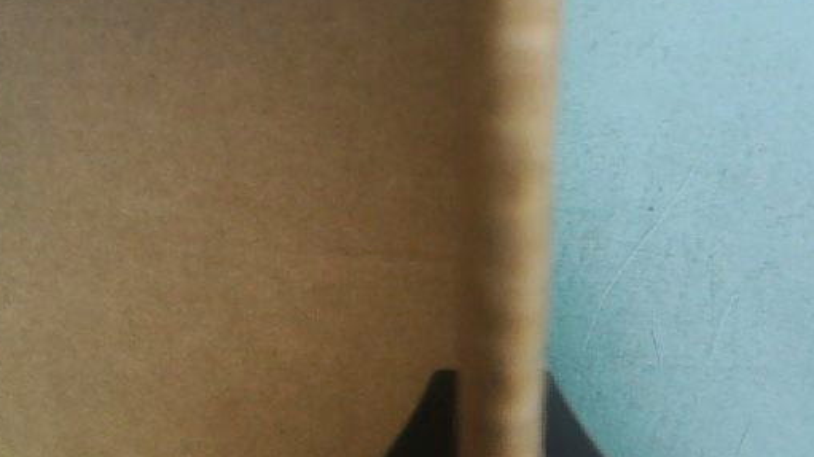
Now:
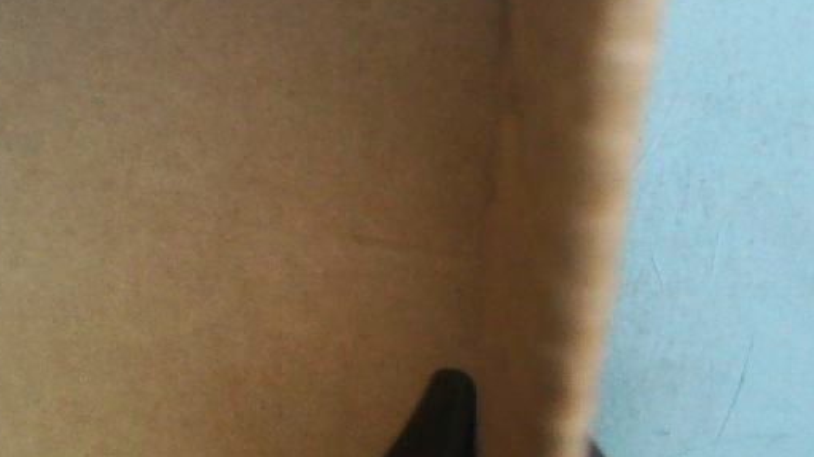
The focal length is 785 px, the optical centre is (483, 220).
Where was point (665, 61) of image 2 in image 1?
[682, 129]
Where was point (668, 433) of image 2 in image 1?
out of view
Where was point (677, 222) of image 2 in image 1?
[680, 296]
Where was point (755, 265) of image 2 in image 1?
[757, 348]
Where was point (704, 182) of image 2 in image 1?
[712, 257]
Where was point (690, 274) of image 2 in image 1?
[688, 351]
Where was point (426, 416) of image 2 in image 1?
on the gripper
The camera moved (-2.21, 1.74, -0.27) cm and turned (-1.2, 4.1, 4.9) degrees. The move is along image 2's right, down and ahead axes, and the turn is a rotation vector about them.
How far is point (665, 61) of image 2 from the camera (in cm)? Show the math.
In image 1: (682, 129)
Lens distortion: small
Without the rotation = (682, 129) rotated by (1.2, -4.1, -4.9) degrees = (615, 100)
Parallax in x = 615 - 665 = -50 px
Pixels from centre = 615 - 483 = 132 px
Depth = (focal length * move right - pixels from centre * move ahead) / parallax = (785 * (-2.21) - 132 * (-0.27)) / (-50) = (-1734.85 - (-35.64)) / (-50) = -1699.21 / (-50) = 34.0 cm
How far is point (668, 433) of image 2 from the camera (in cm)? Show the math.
In image 1: out of view, so can't triangulate
Depth by eye ~ 30.9 cm
